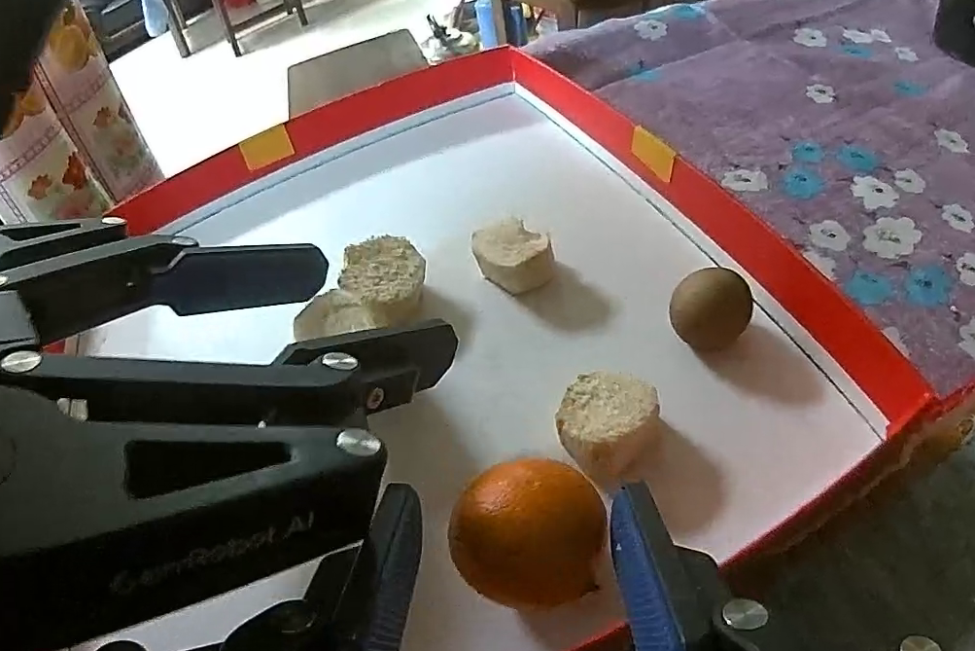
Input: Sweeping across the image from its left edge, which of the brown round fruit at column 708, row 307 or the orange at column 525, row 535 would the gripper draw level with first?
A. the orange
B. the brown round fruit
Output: A. the orange
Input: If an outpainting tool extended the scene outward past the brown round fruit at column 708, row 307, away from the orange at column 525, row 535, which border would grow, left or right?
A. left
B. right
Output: B. right
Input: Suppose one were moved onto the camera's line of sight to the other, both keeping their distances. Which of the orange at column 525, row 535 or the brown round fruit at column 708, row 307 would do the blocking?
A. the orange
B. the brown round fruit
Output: A. the orange
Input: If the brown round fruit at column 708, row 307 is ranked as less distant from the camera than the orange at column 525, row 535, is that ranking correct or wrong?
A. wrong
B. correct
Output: A. wrong
